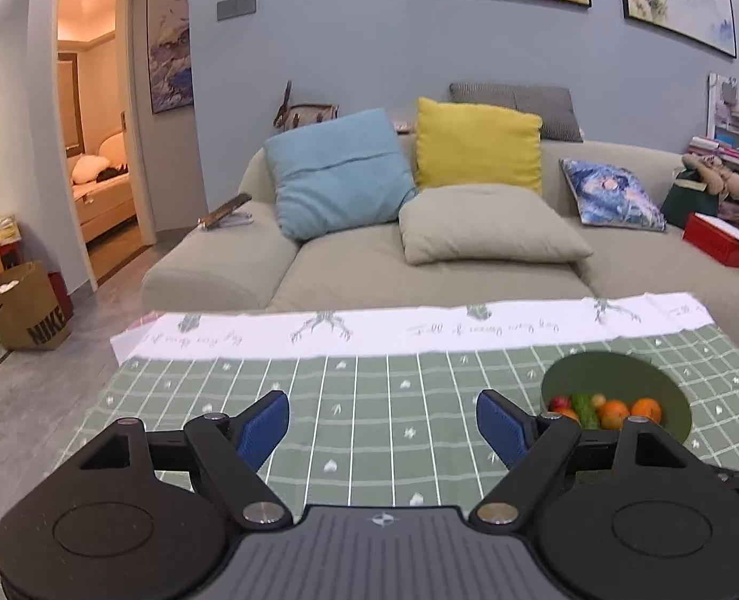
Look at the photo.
How far off is pixel (355, 150) from pixel (299, 125)?
1. 0.33 m
2. 0.51 m
3. 1.23 m
4. 0.79 m
1. 0.33 m
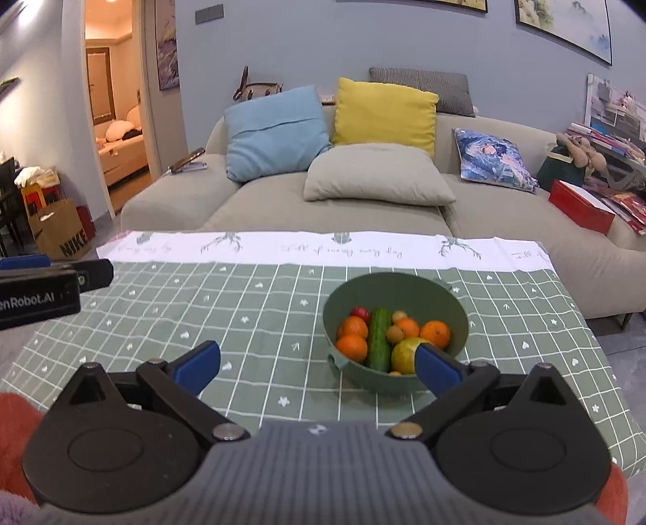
How far off is pixel (189, 318) from pixel (431, 316)?
1. 0.83 m
2. 0.20 m
3. 0.10 m
4. 0.41 m
4. 0.41 m
